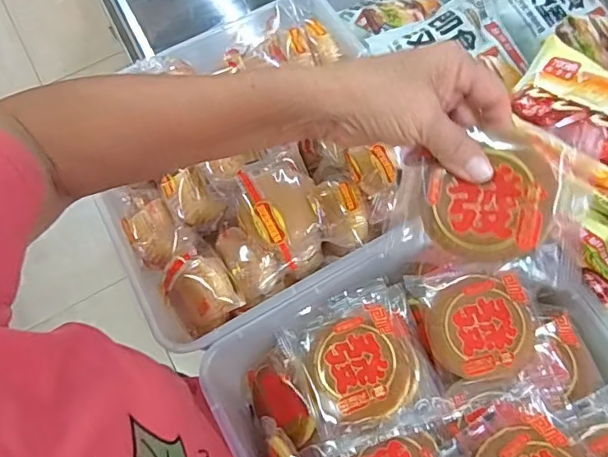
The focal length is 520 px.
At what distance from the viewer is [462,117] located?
11.94 inches

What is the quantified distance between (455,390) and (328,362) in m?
0.10

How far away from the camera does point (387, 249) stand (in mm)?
403

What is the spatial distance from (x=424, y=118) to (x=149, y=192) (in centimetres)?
27.5

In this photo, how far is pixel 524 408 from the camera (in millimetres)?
365

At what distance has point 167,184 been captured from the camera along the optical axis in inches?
17.40

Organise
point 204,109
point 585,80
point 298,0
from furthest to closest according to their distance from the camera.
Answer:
1. point 298,0
2. point 585,80
3. point 204,109

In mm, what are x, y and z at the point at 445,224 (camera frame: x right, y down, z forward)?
(83, -2, 304)

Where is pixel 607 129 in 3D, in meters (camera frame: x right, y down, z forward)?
(0.215, -0.070, 0.366)

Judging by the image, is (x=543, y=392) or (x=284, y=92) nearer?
(x=284, y=92)

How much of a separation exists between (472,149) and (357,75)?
7.6 centimetres

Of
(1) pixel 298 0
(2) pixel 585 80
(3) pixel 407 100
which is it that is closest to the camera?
(3) pixel 407 100

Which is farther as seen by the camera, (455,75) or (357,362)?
(357,362)

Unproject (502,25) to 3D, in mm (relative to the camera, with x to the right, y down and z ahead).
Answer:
(180, -185, 470)

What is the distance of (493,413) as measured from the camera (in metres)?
0.37

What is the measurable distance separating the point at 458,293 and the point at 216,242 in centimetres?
20.0

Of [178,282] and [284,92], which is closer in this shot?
[284,92]

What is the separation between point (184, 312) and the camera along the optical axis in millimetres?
401

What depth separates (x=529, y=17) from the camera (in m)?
0.46

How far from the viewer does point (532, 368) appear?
0.37 m

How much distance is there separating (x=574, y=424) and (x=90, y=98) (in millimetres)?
379

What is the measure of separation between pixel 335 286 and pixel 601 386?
0.647ft

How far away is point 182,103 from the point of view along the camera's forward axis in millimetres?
298
